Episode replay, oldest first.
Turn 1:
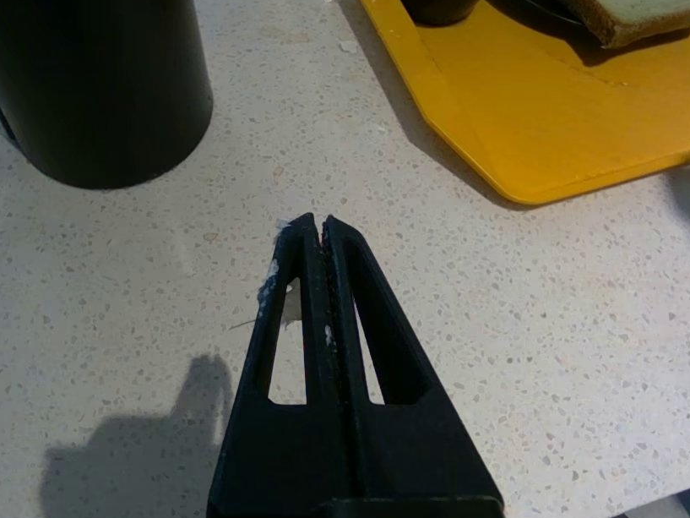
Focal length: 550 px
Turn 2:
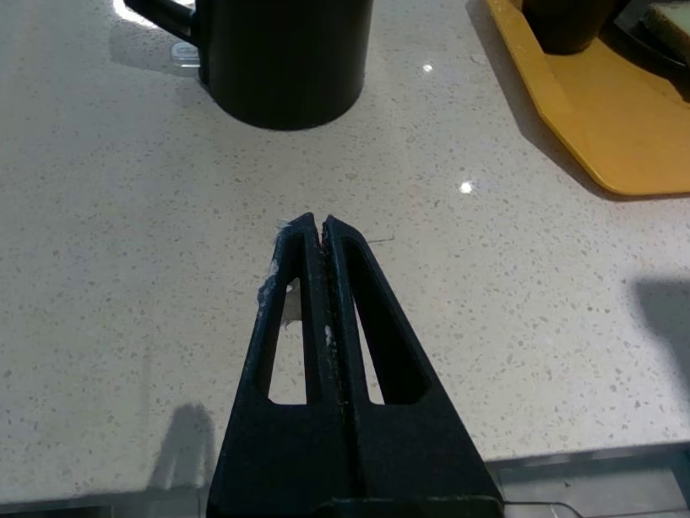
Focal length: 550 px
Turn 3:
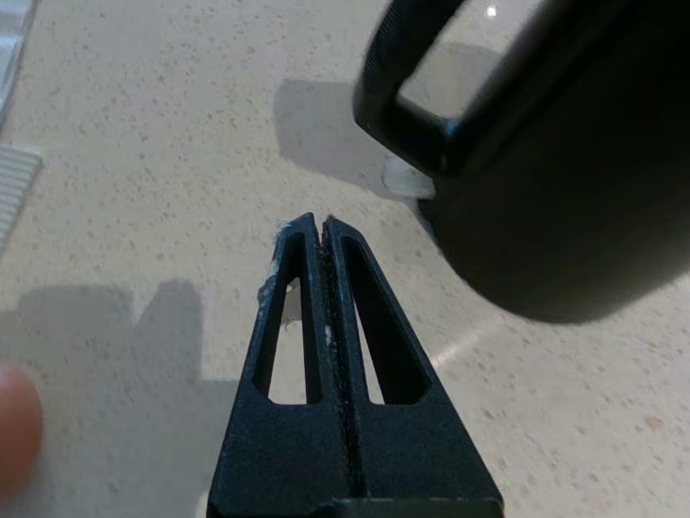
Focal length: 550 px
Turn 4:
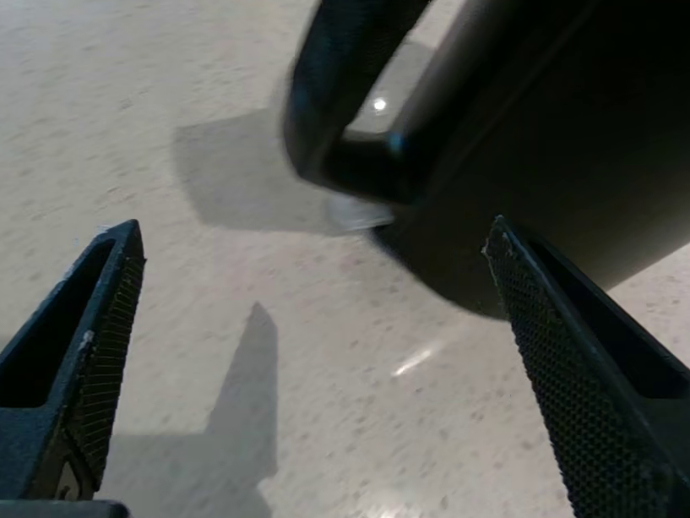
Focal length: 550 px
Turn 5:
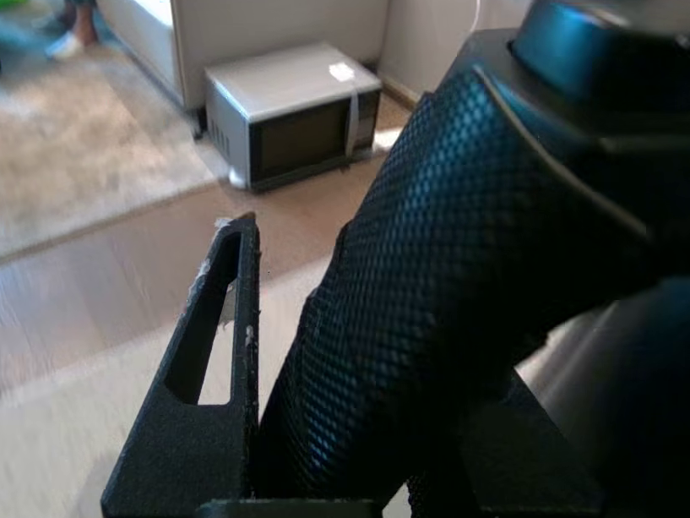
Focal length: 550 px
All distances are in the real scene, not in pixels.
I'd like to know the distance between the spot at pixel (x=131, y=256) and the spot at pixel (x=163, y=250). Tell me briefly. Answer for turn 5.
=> About 9.0cm apart.
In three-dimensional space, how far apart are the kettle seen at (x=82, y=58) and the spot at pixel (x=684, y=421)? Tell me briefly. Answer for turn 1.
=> Around 36.3cm, point to point.
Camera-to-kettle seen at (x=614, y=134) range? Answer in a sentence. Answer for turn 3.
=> The camera is 19.3cm from the kettle seen at (x=614, y=134).
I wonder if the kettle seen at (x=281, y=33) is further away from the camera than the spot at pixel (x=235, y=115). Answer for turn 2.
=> No
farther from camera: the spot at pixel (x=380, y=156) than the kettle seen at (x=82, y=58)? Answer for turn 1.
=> Yes
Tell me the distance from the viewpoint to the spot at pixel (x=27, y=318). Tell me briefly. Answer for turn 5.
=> 124.7cm, roughly.
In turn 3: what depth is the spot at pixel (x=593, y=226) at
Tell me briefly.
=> About 22.7cm.
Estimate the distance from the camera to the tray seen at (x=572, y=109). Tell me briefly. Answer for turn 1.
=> 40.3cm from the camera.
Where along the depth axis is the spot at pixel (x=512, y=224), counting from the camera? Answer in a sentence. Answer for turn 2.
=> That's 41.3cm.
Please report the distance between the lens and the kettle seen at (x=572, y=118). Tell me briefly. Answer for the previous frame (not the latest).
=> Roughly 16.3cm.
